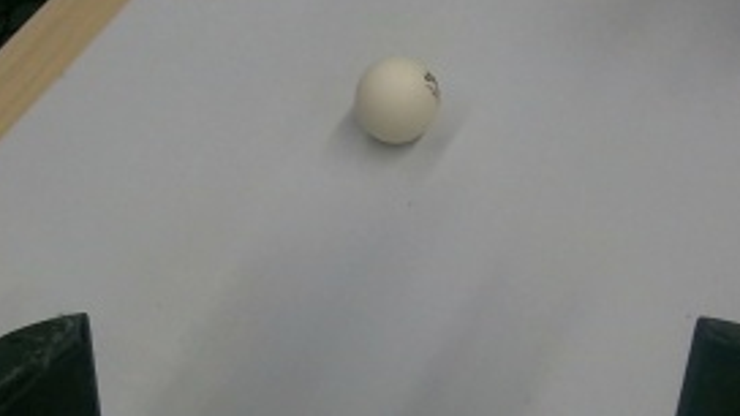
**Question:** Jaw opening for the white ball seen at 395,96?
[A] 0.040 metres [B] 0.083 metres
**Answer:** A

